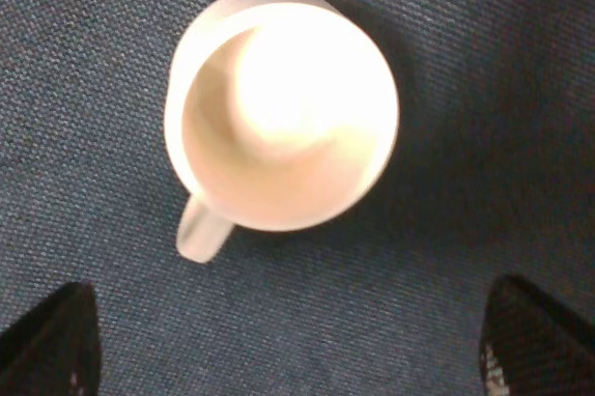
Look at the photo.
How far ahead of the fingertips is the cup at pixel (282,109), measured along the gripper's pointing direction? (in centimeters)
6.8 cm
